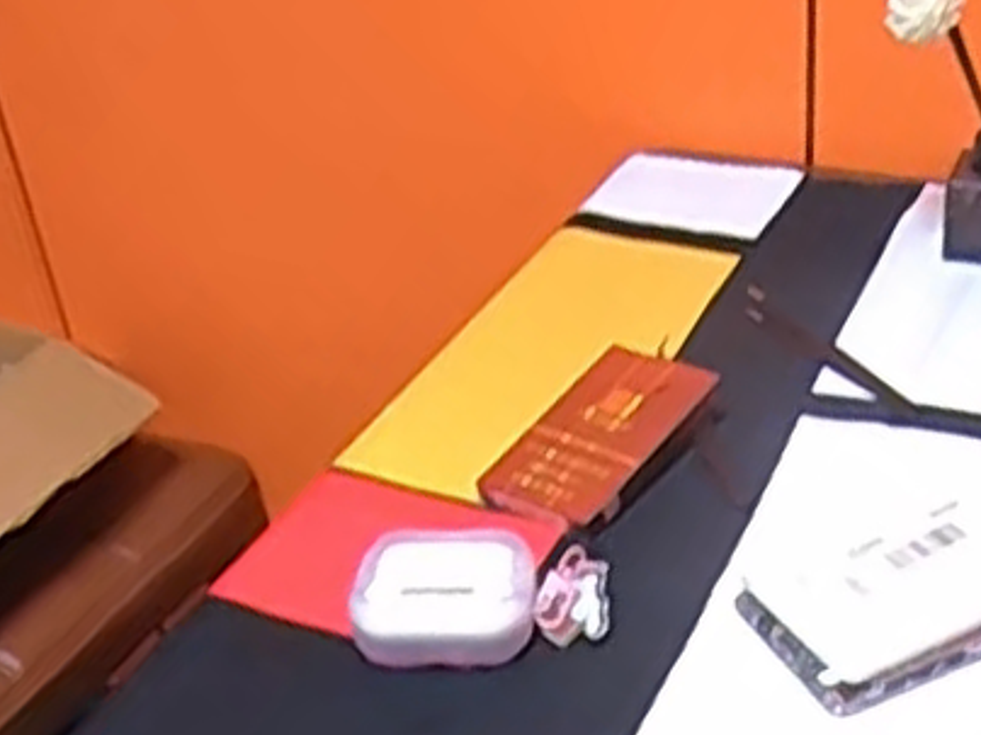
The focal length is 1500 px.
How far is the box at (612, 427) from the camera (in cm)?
63.2
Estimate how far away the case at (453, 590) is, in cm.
55.4
